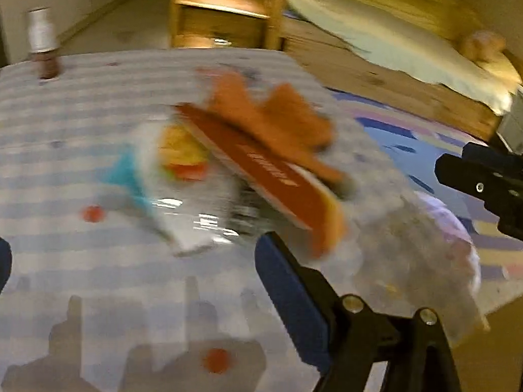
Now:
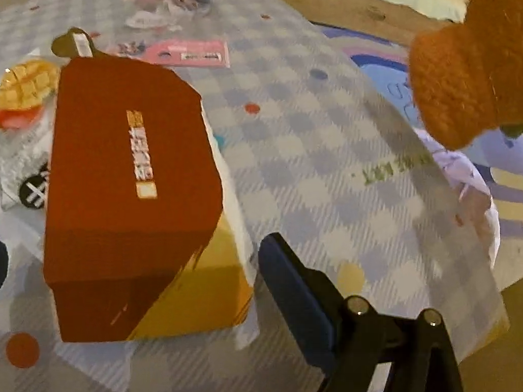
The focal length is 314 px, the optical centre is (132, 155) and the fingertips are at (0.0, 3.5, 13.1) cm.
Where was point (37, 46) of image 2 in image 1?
[145, 108]
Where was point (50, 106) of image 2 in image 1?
[214, 163]
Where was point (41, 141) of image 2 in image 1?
[219, 189]
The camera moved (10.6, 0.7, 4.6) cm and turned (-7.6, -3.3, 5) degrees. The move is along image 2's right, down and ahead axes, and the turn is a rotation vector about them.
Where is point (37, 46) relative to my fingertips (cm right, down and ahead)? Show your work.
Same point in image 1: (145, 108)
Lens distortion: large, but it has little effect on this depth
With the camera's turn undone = (145, 108) rotated by (7.6, 3.3, -5) degrees = (158, 62)
Disparity in x = 158 − 37 = 121 px
Pixels from centre = 158 − 132 = 26 px
Depth = (focal length × move right − pixels from centre × move ahead) ÷ disparity = (314 × 10.6 − 26 × 4.6) ÷ 121 = (3328.4 − 119.6) ÷ 121 = 3208.8 ÷ 121 = 26.5 cm
Right of the camera ≈ -8.7 cm
Down from the camera ≈ -10.0 cm
Offset = (right, down, depth) − fingertips = (-8.7, -10.0, 26.5) − (0.0, 3.5, 13.1) = (-8.7, -13.5, 13.4) cm
If I closed now, would that point be between the fingertips? no
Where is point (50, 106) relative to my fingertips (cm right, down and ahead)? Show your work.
Same point in image 1: (214, 163)
Lens distortion: small
With the camera's turn undone = (214, 163) rotated by (7.6, 3.3, -5) degrees = (233, 113)
Disparity in x = 233 − 50 = 183 px
Pixels from centre = 233 − 132 = 101 px
Depth = (focal length × move right − pixels from centre × move ahead) ÷ disparity = (314 × 10.6 − 101 × 4.6) ÷ 183 = (3328.4 − 464.6) ÷ 183 = 2863.8 ÷ 183 = 15.6 cm
Right of the camera = (x − centre x) × depth ÷ focal length = (50 − 132) × 15.6 ÷ 314 = -4.1 cm
Down from the camera = (y − centre y) × depth ÷ focal length = (106 − 155) × 15.6 ÷ 314 = -2.4 cm
Offset = (right, down, depth) − fingertips = (-4.1, -2.4, 15.6) − (0.0, 3.5, 13.1) = (-4.1, -5.9, 2.5) cm
If I closed now, would that point be between the fingertips? no
